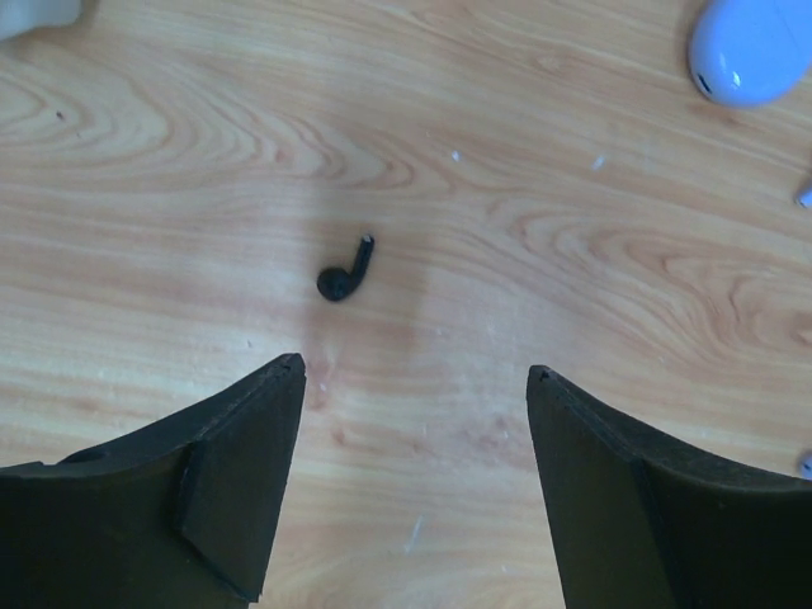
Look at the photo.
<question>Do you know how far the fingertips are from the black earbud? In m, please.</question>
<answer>around 0.08 metres</answer>
